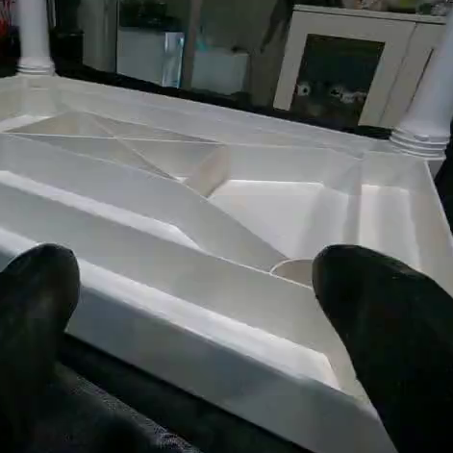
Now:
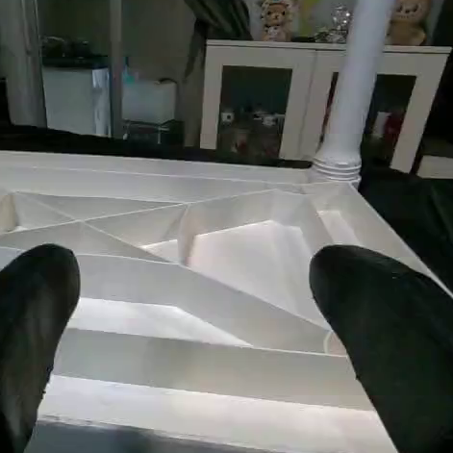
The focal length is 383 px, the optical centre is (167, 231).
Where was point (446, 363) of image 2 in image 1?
on the gripper
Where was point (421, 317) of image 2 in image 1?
on the gripper
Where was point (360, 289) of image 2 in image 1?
on the gripper
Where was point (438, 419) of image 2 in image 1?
on the gripper
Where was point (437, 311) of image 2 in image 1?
on the gripper
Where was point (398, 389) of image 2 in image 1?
on the gripper
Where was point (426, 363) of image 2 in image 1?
on the gripper
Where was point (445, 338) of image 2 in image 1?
on the gripper
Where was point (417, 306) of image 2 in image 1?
on the gripper
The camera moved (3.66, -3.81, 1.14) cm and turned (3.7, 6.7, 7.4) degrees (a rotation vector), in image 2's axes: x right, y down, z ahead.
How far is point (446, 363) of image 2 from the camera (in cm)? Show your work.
Same point in image 1: it moves with the camera, so can't triangulate
Depth ≈ 6.1 cm
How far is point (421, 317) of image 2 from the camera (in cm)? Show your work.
Same point in image 1: it moves with the camera, so can't triangulate
Depth ≈ 6.7 cm
